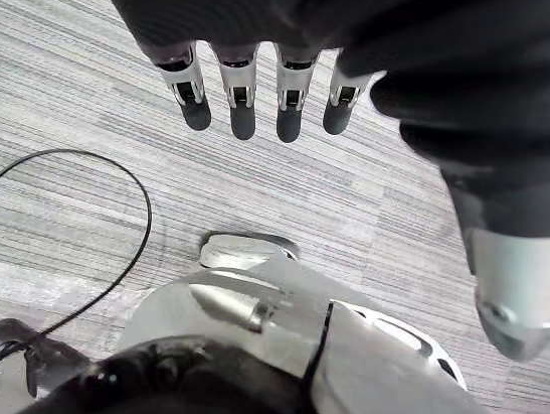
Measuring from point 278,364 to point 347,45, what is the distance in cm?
10.3

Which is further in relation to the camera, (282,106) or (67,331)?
(67,331)

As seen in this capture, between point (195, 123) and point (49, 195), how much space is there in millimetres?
499

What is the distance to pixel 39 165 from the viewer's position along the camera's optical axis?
0.525 m

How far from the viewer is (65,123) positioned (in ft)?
1.765

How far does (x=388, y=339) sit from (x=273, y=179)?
1.708 ft

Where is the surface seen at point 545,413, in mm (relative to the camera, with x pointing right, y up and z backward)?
(732, -558, -807)

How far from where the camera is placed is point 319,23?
65 millimetres

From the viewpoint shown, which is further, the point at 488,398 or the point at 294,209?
the point at 488,398

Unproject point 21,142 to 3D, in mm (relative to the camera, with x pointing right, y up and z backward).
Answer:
(-427, 109, -520)

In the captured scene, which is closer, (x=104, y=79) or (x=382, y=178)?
(x=104, y=79)

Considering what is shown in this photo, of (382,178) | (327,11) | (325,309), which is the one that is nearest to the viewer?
(327,11)

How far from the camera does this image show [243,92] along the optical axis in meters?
0.153

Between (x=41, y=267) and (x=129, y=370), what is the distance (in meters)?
0.558

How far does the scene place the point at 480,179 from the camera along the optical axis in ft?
0.220

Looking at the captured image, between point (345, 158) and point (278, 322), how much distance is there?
23.43 inches

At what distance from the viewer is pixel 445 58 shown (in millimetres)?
56

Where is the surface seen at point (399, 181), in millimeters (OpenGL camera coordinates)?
(297, 60, -721)

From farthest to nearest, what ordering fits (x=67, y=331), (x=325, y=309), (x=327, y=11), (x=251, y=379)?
(x=67, y=331) → (x=325, y=309) → (x=251, y=379) → (x=327, y=11)

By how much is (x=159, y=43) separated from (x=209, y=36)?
1.7cm

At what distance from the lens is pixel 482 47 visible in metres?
0.051

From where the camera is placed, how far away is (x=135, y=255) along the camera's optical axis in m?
0.556

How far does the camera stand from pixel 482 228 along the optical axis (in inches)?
3.07
